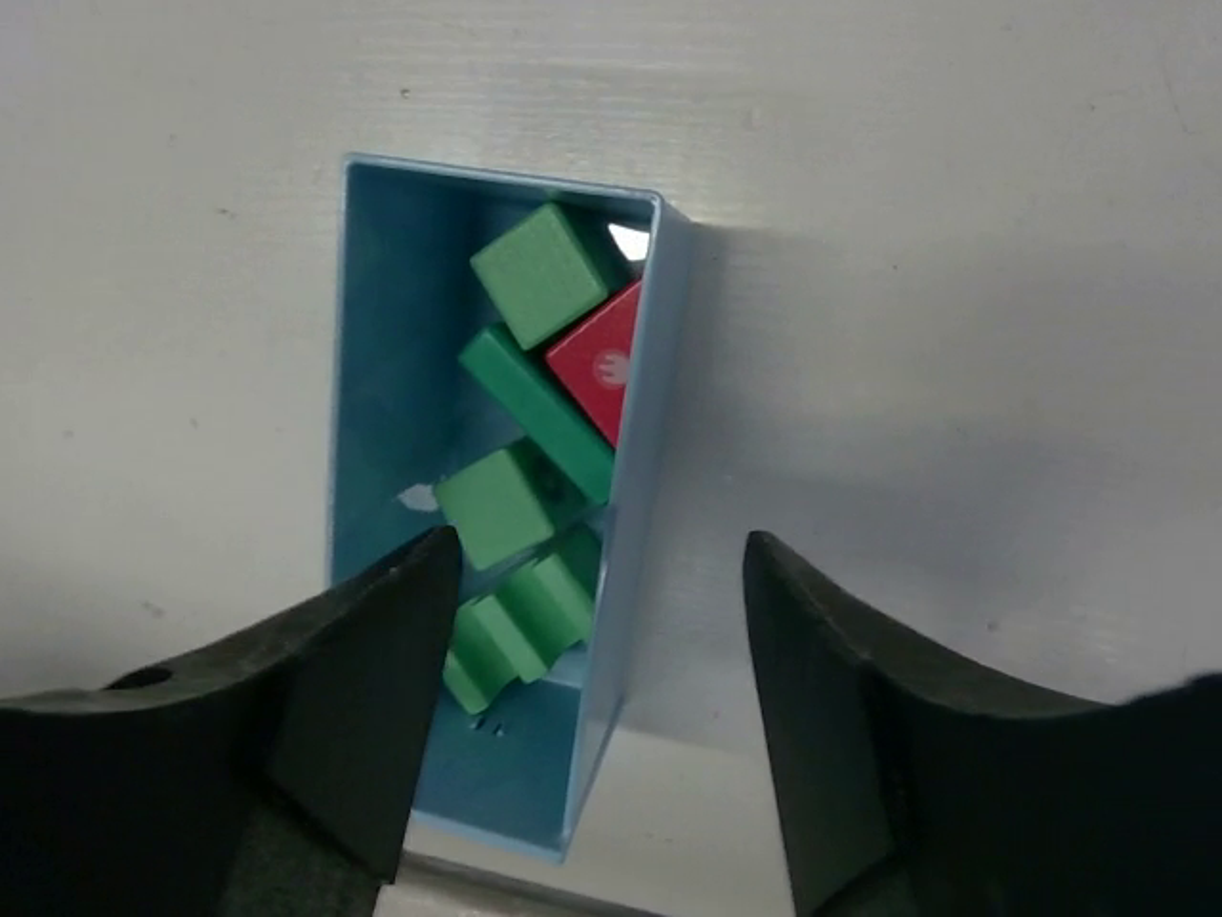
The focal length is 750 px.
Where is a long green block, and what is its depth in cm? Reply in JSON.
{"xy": [506, 373], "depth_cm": 21.0}
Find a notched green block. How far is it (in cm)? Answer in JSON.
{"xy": [558, 262], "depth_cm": 19.9}
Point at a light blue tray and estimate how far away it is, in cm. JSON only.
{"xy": [506, 774], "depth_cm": 22.0}
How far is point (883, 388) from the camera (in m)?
0.221
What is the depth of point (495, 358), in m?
0.209
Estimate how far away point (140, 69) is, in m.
0.248
